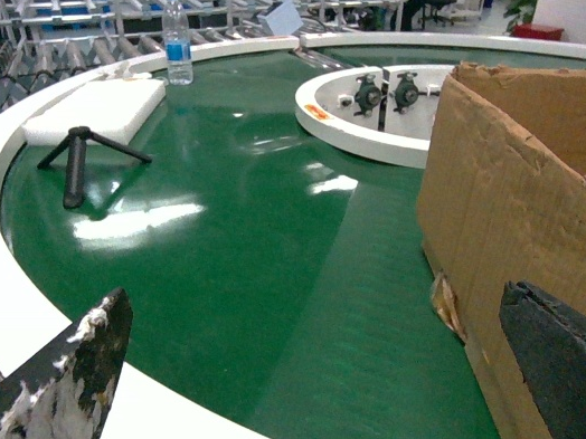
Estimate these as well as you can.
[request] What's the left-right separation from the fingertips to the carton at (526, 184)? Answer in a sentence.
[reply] To line the gripper up with the carton at (526, 184), it needs to move 0.140 m to the right.
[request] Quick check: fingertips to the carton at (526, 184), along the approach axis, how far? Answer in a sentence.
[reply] To be level with the carton at (526, 184), the gripper must still advance 0.164 m.
